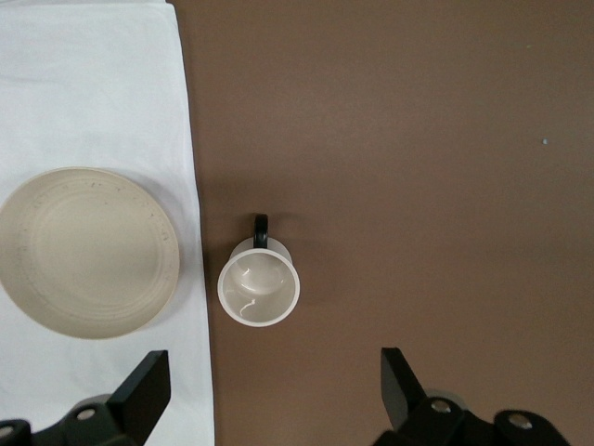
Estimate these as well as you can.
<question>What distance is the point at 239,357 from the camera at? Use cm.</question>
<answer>About 51.8 cm.</answer>
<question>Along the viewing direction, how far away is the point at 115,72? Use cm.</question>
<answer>About 43.7 cm.</answer>
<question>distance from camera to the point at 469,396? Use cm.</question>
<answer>About 55.3 cm.</answer>
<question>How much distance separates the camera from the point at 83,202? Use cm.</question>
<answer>About 45.6 cm.</answer>
